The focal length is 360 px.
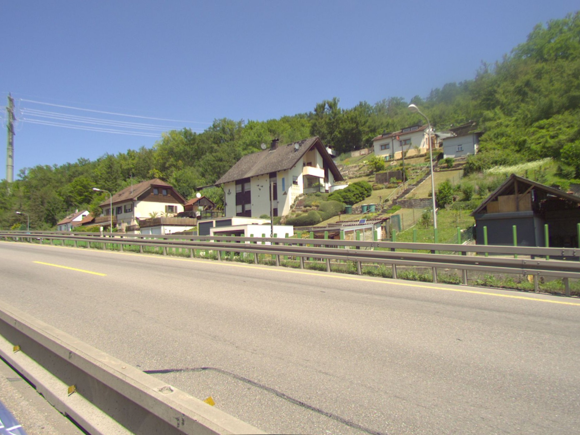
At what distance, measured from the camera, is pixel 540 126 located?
4584 centimetres

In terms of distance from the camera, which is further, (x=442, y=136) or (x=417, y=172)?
(x=442, y=136)

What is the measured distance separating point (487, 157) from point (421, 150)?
18.7 metres

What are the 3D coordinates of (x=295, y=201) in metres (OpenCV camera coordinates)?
(0.64, -1.88, 44.08)

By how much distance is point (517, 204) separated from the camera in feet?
71.6

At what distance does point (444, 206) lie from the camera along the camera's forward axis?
36473mm

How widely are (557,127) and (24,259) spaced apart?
166 ft

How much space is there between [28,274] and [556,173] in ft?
145

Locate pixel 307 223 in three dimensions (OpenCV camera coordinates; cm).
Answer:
(178, 63, 3800)

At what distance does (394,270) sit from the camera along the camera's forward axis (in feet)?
37.2

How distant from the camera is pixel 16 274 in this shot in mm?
10354

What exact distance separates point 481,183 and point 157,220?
38.3m

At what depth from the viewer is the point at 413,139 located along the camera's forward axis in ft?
209

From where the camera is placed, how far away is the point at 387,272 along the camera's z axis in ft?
33.4

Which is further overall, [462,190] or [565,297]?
[462,190]

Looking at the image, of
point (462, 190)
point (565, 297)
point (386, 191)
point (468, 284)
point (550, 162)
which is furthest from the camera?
point (386, 191)

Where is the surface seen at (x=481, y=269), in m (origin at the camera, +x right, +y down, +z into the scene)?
(4.12, 1.09, 8.05)

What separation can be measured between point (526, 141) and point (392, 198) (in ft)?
53.2

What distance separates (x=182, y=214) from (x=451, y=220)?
37.8m

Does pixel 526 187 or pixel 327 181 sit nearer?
pixel 526 187

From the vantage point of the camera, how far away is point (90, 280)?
9366 mm

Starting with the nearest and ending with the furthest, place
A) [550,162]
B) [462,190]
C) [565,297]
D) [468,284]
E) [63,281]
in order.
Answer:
[565,297] → [468,284] → [63,281] → [462,190] → [550,162]

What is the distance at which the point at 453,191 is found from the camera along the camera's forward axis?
3662 centimetres
